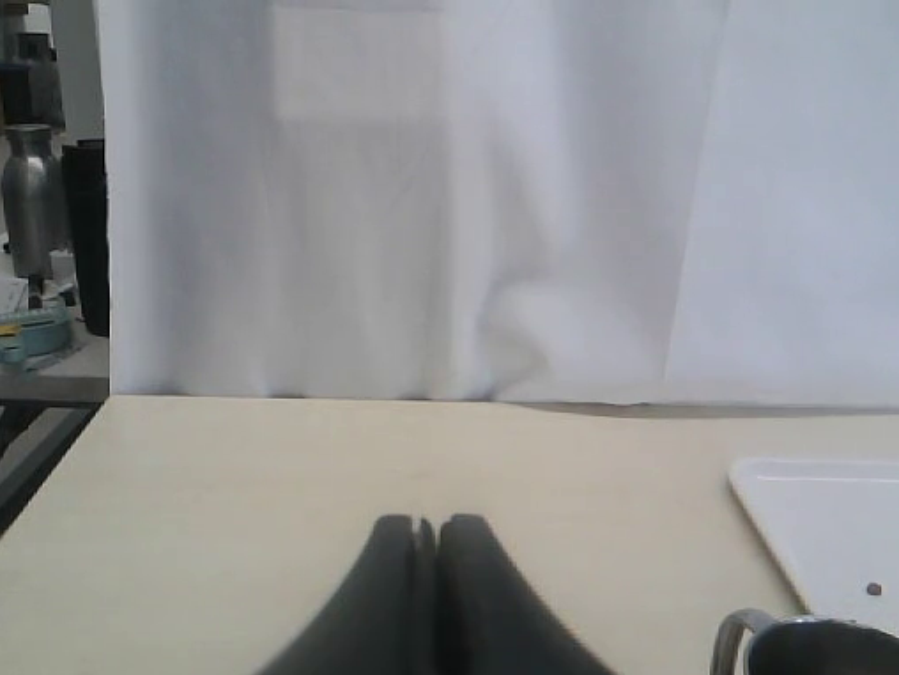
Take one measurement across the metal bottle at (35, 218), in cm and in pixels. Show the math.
Real size ≈ 18.0 cm
Edges: (24, 124), (42, 275)
Size in pixels = √((42 - 24)² + (275 - 124)²) = 152 px
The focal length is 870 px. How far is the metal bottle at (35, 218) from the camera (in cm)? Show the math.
Depth = focal length · real size / size in pixels = 870 · 18.0 / 152 = 103.0 cm
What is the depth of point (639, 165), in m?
0.637
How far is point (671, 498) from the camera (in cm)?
59.5
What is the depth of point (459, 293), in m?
0.674
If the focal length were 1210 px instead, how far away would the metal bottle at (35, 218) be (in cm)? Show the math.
Depth = focal length · real size / size in pixels = 1210 · 18.0 / 152 = 143.3 cm
